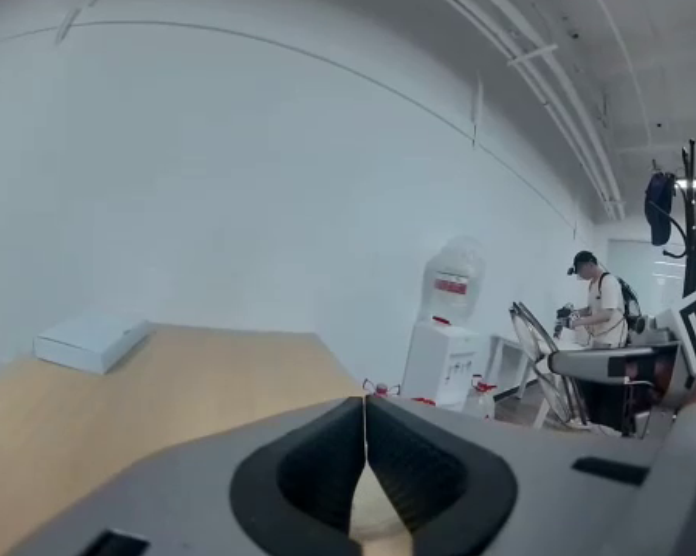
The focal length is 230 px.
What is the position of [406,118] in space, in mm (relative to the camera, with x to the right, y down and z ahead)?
(339, -940, 1188)

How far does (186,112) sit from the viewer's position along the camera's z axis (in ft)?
2.50

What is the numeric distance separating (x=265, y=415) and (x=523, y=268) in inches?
92.55

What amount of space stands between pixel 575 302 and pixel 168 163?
5005 mm

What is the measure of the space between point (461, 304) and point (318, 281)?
2.522ft

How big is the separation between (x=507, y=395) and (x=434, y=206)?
2.24 m

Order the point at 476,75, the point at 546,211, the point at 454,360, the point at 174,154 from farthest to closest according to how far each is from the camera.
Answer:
the point at 546,211
the point at 476,75
the point at 454,360
the point at 174,154

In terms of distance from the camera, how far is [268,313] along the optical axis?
1019 millimetres

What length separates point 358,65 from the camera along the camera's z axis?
1.03m

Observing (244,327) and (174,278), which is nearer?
(174,278)

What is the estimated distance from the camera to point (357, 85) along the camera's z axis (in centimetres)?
104.5

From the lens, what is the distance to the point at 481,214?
5.032 feet

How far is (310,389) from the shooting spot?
616 millimetres

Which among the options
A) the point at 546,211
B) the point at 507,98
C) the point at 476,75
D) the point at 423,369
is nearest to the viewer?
the point at 423,369

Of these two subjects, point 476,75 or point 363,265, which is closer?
point 363,265

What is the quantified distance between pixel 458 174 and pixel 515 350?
183.6cm

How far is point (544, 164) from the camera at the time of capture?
6.447 ft

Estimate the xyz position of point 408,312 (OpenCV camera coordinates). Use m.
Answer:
(0.355, 0.202, 1.341)

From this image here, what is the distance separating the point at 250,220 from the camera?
94.2cm

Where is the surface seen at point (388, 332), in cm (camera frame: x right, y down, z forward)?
(22.8, 31.1, 130.0)

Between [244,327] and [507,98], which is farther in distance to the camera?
[507,98]

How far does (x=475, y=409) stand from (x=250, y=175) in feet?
5.85

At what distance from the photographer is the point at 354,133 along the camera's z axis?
107.5cm
